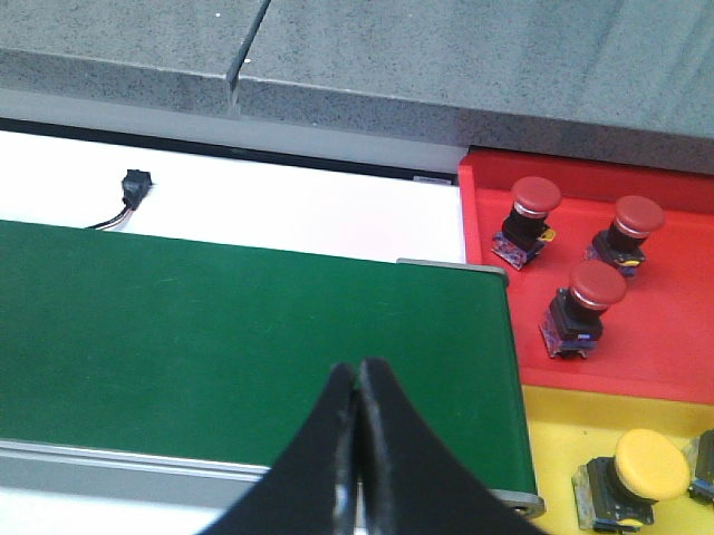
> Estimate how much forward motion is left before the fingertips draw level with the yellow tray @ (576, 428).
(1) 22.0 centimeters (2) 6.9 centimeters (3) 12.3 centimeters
(1) 22.0 centimeters
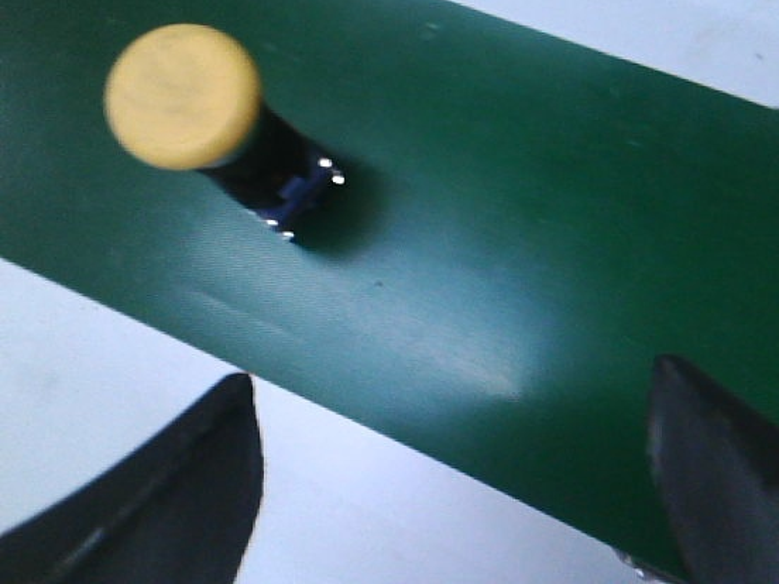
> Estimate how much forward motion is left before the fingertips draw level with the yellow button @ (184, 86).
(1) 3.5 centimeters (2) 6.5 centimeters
(2) 6.5 centimeters
